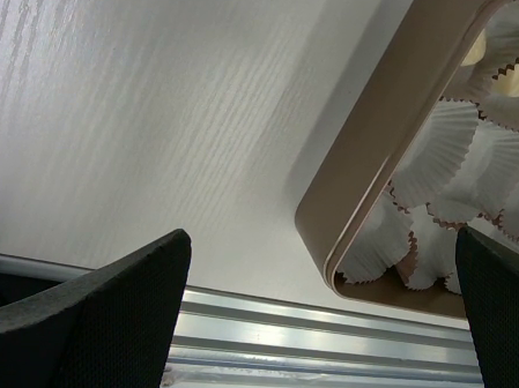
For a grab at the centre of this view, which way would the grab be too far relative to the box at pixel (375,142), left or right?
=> left
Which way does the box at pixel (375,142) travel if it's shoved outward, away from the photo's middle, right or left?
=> right
